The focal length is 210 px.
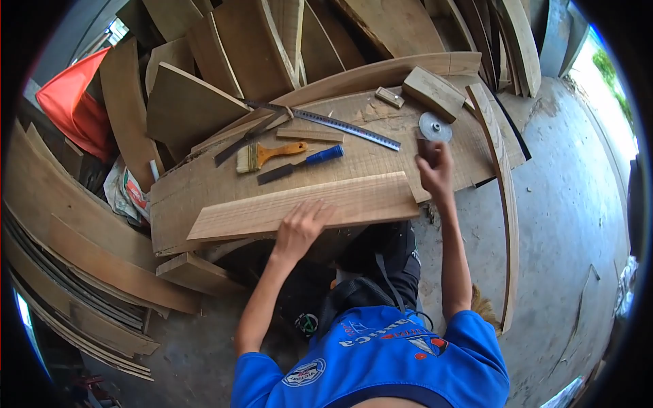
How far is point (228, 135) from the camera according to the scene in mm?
538

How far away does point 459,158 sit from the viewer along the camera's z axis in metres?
0.442

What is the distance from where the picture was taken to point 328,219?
384 millimetres

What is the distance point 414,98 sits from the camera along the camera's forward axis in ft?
1.512

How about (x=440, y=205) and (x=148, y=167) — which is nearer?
(x=440, y=205)

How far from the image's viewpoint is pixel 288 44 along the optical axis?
42.6 cm

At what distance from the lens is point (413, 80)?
1.448ft

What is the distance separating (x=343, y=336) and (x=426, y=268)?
48.6 centimetres

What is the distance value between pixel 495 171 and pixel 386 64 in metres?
0.417

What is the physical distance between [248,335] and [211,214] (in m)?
0.300

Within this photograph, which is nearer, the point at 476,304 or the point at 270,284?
the point at 270,284

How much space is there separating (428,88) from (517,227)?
477mm

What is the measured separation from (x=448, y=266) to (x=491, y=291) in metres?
0.544

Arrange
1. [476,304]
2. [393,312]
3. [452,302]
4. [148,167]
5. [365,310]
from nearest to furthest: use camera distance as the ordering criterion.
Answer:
[452,302]
[393,312]
[365,310]
[476,304]
[148,167]

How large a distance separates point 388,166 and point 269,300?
38.3 cm

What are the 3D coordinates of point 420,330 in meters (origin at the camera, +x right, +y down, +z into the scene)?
(0.153, 0.195, 0.265)

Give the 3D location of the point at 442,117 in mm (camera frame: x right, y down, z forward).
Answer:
(311, -238, 450)

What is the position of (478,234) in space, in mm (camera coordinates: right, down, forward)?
(600, 101, 650)

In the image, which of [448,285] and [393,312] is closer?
[448,285]

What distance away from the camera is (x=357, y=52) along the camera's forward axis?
0.516m

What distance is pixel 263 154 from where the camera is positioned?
0.496 metres

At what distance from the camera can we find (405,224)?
0.580 meters

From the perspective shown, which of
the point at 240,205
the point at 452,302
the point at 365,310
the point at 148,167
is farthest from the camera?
the point at 148,167
